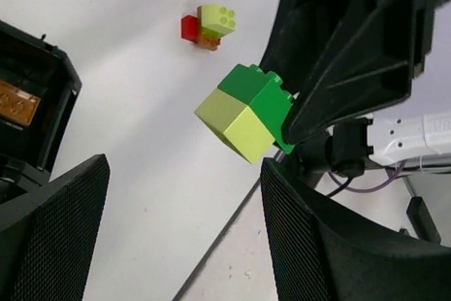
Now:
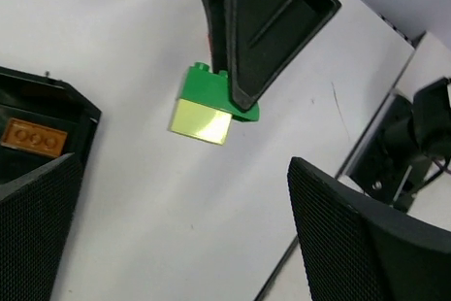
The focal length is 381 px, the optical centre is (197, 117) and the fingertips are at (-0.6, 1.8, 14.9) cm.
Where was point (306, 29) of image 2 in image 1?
[370, 99]
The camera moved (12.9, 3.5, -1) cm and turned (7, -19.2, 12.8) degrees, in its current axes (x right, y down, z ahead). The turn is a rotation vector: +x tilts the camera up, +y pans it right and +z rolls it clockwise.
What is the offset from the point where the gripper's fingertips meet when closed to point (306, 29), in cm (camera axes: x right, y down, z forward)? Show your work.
Same point in image 1: (370, 99)
Lens distortion: small
Corrected for the turn = (370, 99) rotated by (-7, 19.2, -12.8) degrees = (552, 83)
Disparity in x = 552 - 306 = 246 px
Pixels from centre = 552 - 197 = 355 px
Depth = (focal length * move right - pixels from centre * move ahead) / disparity = (381 * 12.9 - 355 * (-1)) / 246 = (4914.9 - (-355)) / 246 = 5269.9 / 246 = 21.4 cm
Right of the camera = (x - centre x) * depth / focal length = (306 - 197) * 21.4 / 381 = 6.1 cm
Down from the camera = (y - centre y) * depth / focal length = (29 - 117) * 21.4 / 381 = -4.9 cm
From the fingertips = (right, down, depth) - fingertips = (6.1, -4.9, 21.4) - (-0.6, 1.8, 14.9) = (6.7, -6.7, 6.5) cm
Would closing now pinch that exact spot? no
